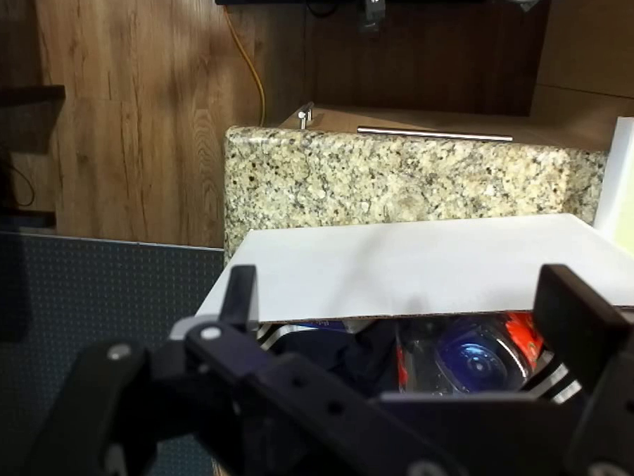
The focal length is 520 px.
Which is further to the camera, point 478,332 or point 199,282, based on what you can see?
point 199,282

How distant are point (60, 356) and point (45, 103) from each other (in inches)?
33.05

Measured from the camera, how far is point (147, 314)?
1.66 meters

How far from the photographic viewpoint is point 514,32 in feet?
4.39

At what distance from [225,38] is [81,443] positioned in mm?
1454

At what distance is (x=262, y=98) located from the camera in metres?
1.44

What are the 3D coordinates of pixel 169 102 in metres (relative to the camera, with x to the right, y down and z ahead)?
(-0.420, -0.387, 1.460)

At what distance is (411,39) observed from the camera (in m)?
1.37

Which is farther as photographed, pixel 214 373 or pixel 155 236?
pixel 155 236

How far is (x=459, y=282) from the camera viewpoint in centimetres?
44.3

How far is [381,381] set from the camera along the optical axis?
568mm

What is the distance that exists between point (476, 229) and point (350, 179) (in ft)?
0.52

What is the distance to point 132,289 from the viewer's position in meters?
1.64

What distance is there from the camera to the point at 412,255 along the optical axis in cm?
51.8

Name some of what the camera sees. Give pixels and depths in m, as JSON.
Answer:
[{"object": "speckled granite counter", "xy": [399, 179], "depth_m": 0.626}]

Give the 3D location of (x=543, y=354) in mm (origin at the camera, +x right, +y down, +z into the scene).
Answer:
(180, 93, 415)

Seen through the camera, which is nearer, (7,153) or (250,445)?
(250,445)

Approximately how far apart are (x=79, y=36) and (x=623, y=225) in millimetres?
1412
